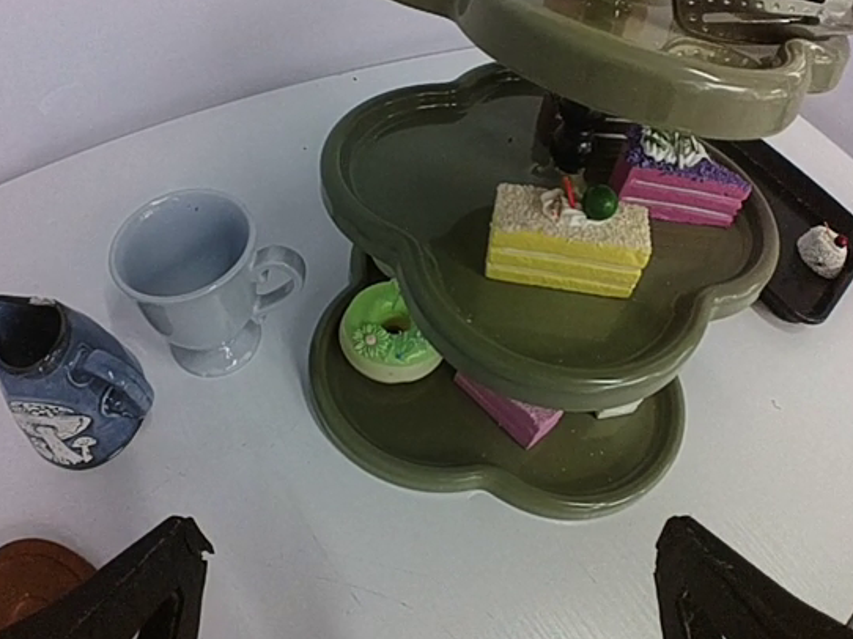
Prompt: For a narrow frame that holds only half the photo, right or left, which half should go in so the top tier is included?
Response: Right.

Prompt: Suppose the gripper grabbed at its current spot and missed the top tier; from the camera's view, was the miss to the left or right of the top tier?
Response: Left.

